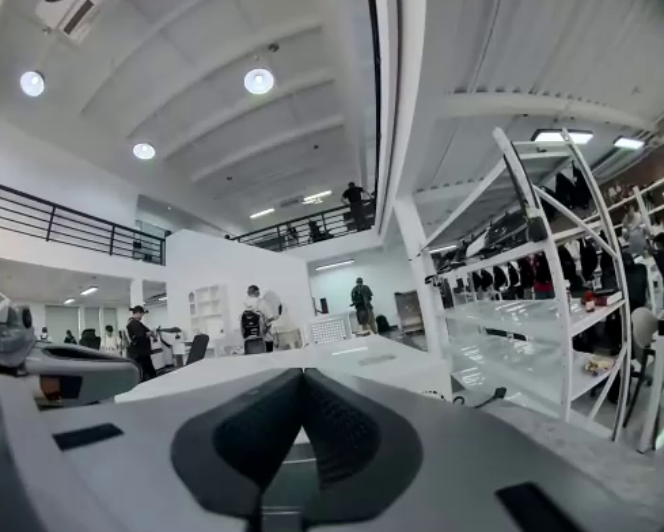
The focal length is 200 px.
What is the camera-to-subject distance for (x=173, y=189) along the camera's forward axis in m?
4.97

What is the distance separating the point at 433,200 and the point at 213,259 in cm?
454.2

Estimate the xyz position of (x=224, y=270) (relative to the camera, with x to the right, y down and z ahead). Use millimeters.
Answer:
(-2298, 101, 4034)

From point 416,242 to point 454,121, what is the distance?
59.67 inches

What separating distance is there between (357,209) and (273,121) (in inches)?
127.75

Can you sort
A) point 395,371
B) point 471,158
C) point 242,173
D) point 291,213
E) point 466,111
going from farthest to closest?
point 291,213 > point 242,173 > point 471,158 > point 466,111 > point 395,371

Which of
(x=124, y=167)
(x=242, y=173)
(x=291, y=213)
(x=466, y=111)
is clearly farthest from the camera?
(x=291, y=213)

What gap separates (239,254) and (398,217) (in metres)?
3.18

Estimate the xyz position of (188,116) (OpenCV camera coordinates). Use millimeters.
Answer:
(-3332, -3661, 3536)

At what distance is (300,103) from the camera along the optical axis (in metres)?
4.26

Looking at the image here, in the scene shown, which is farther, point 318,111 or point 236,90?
point 318,111

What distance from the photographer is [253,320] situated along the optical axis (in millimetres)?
2748

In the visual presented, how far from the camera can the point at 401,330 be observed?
5554 millimetres

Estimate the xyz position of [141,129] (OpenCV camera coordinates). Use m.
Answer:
(-4.540, -3.434, 3.198)

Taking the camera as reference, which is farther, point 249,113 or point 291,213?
point 291,213

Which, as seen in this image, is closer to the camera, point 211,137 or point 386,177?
point 386,177

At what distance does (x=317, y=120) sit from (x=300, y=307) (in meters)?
4.81

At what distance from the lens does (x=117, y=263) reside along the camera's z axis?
319.0 cm

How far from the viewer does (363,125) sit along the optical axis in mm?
4188

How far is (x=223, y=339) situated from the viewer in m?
3.68

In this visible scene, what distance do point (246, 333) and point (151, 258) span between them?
13.491 ft

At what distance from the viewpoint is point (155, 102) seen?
9.193ft

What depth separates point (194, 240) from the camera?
14.048 ft
